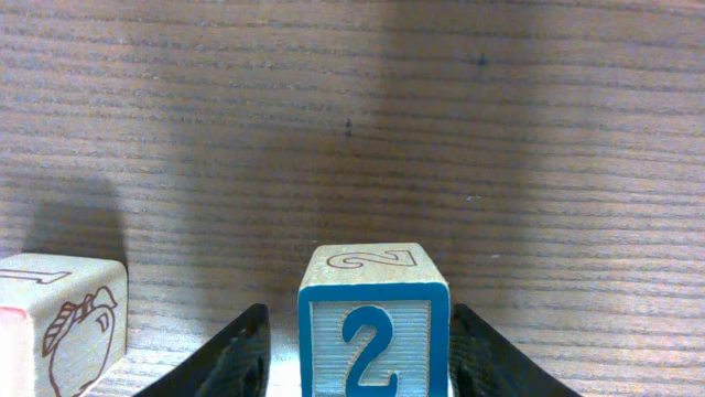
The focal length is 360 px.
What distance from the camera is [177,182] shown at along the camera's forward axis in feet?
0.31

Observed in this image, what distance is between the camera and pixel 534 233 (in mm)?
98

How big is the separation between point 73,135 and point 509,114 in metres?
0.12

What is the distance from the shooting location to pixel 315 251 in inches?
3.62

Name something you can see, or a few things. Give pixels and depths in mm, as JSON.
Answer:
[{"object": "apple drawing", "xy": [61, 320], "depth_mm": 75}]

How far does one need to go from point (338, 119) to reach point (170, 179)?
0.05m

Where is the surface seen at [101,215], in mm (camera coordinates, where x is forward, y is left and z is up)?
(96, 68, -4)

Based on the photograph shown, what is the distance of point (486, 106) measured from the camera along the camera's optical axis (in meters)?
0.09

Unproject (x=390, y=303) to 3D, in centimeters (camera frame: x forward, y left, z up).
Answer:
(6.9, -0.7, -2.0)

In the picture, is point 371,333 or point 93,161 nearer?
point 371,333

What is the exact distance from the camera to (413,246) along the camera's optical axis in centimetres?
9.4

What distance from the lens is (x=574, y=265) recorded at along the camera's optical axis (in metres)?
0.10

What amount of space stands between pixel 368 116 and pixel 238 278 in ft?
0.18

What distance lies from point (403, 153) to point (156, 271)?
0.245ft

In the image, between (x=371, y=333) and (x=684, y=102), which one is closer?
(x=371, y=333)

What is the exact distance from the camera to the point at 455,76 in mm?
92

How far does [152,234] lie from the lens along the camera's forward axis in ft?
0.32
